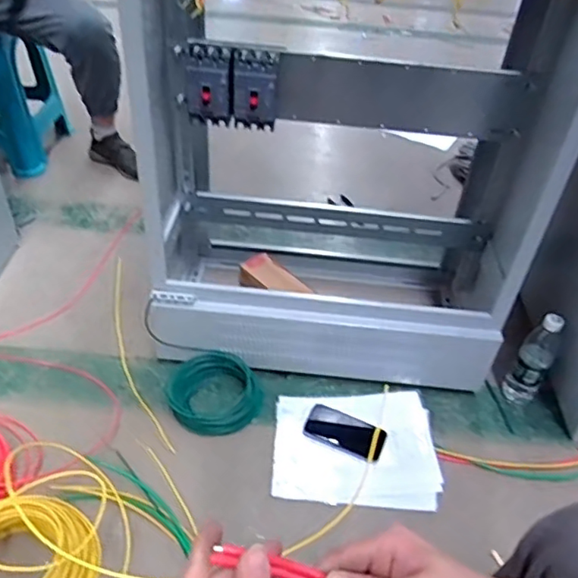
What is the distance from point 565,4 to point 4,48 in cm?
138.3

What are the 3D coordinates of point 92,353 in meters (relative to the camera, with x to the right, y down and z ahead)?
(-0.423, 0.140, 1.200)

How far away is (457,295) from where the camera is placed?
53.01 inches

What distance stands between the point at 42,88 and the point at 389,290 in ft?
4.327

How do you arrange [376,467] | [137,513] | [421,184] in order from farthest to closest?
[421,184]
[376,467]
[137,513]

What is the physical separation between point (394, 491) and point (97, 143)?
1.401 m

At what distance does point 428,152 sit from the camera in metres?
1.948

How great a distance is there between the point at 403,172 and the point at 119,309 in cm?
103.1

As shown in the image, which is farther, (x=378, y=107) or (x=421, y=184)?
(x=421, y=184)

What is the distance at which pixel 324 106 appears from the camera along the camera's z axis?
103.7 centimetres

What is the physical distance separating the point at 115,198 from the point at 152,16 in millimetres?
763

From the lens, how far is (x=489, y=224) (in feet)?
3.914

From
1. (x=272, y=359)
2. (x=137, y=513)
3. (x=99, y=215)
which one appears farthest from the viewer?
(x=99, y=215)

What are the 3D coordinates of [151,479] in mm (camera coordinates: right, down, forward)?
(-243, 337, 983)

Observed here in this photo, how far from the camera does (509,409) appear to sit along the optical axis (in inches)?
45.86

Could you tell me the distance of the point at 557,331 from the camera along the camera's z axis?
1076 millimetres

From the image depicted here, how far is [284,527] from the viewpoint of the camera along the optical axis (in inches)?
37.40

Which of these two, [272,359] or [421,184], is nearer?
[272,359]

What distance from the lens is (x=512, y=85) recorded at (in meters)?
0.981

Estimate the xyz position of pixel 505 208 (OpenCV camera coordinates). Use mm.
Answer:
(450, -168, 1155)

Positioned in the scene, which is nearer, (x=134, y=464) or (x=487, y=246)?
(x=134, y=464)

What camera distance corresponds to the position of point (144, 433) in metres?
1.051

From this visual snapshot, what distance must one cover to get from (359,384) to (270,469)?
27.4 cm
